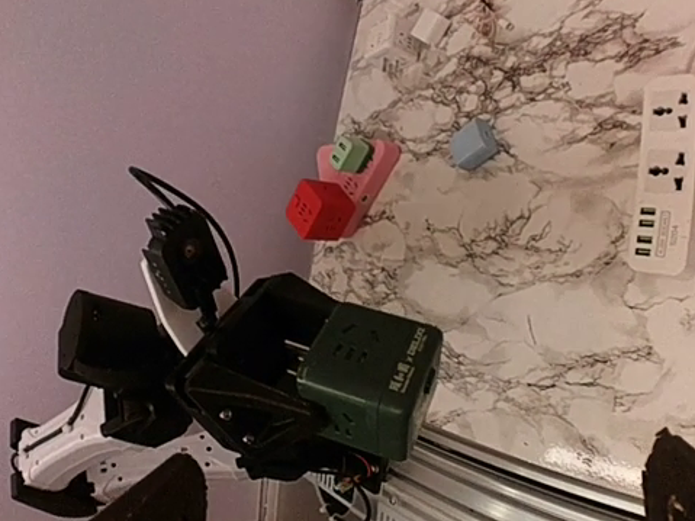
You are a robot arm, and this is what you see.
Aligning the TCP with the white power strip at (668, 192) requires a shift to the right.
